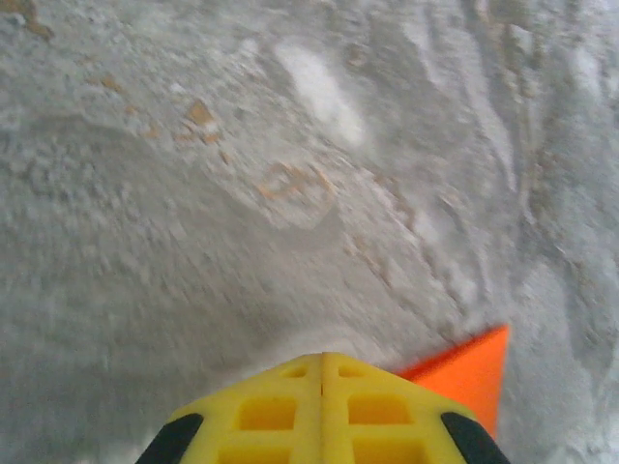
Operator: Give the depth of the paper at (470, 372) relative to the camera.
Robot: approx. 15.7 centimetres
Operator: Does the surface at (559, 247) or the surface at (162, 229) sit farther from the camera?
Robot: the surface at (559, 247)
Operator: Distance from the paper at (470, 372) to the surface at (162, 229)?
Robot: approx. 13.8 centimetres
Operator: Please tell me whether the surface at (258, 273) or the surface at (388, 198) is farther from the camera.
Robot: the surface at (388, 198)
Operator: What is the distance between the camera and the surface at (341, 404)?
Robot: approx. 6.6 centimetres
